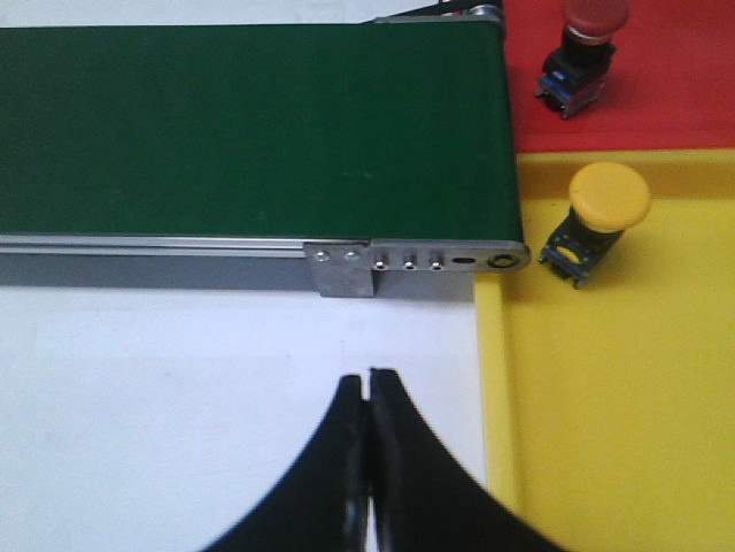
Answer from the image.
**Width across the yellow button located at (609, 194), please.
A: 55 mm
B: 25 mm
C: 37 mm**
C

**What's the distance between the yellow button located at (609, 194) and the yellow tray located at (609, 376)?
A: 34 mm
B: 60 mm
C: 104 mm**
C

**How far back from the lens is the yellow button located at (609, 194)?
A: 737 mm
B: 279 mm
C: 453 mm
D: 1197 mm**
B

